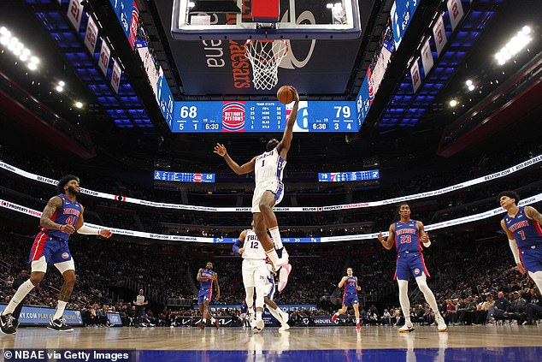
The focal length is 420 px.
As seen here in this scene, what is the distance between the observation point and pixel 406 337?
16.7 feet

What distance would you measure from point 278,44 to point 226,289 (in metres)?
23.7

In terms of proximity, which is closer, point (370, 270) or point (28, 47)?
point (28, 47)

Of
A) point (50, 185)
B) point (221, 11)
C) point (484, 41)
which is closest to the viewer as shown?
point (221, 11)

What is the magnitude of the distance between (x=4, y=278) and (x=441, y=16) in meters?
22.1

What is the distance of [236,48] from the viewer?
1864 cm

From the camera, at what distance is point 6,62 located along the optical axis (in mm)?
21203

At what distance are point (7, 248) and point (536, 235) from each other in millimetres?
27523

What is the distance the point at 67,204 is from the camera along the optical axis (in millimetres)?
6383

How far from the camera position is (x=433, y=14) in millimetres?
14312

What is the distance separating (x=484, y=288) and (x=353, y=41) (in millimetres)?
14396

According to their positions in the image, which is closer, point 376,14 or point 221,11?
point 221,11

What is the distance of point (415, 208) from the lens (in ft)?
116

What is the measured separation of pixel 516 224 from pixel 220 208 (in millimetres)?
31655

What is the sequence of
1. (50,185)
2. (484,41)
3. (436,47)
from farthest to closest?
(50,185), (484,41), (436,47)

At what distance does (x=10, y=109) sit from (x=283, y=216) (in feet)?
78.7

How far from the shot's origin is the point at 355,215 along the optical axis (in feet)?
129

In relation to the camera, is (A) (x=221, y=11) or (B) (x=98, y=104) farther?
(B) (x=98, y=104)

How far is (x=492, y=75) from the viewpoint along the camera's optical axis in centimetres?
2366

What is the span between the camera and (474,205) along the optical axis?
30266 millimetres

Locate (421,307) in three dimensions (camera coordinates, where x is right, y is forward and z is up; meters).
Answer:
(7.83, 21.69, -6.57)

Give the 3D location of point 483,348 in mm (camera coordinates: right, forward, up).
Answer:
(1509, 2967, -1190)

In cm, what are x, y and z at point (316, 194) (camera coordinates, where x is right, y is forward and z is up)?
(442, 4038, -132)
